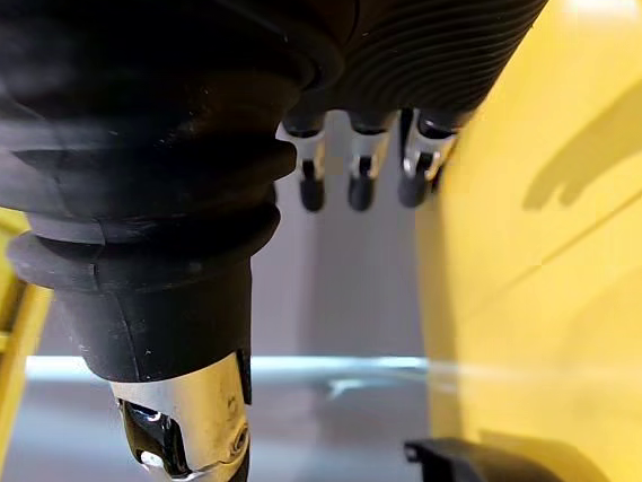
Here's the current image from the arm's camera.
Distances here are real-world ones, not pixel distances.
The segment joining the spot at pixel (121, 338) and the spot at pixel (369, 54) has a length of 7.6 centimeters.
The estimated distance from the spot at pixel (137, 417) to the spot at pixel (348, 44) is 9.2 centimeters.
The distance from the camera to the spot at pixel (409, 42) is 7.1 centimeters.
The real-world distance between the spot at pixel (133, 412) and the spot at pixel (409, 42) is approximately 10.0 centimeters.
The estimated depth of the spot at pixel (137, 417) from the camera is 7.6 centimeters.
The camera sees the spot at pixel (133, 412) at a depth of 7.6 centimeters.
